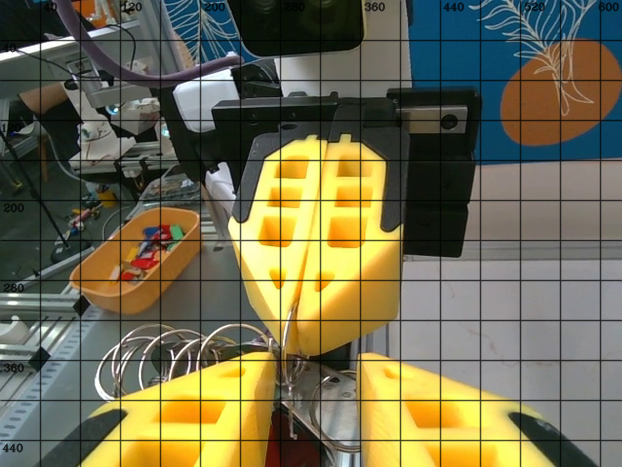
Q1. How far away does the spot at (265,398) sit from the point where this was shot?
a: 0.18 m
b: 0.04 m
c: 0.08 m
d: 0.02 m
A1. c

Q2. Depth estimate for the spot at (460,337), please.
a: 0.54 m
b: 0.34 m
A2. a

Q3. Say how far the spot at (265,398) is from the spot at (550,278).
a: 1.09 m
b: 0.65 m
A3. b

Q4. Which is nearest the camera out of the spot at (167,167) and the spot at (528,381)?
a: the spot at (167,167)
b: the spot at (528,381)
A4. b

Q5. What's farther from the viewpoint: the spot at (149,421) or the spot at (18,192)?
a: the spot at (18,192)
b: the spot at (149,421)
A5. a

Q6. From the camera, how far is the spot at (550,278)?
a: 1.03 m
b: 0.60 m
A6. b

